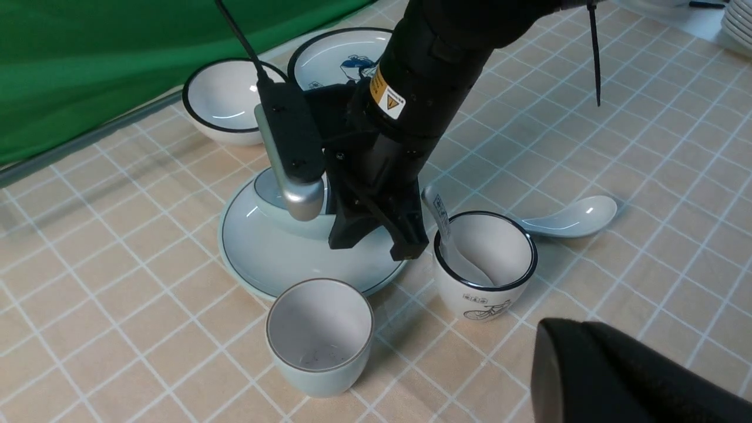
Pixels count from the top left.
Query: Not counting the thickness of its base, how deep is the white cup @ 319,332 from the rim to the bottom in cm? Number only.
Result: 7
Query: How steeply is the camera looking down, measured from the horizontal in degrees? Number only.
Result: 48
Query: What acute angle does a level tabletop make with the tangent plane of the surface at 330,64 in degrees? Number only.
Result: 9
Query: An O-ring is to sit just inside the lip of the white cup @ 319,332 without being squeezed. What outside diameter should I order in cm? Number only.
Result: 7
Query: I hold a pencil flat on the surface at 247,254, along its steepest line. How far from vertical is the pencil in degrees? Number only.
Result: 75
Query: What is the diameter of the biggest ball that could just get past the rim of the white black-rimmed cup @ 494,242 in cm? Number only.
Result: 7
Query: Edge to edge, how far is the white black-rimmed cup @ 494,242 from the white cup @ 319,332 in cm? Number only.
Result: 6
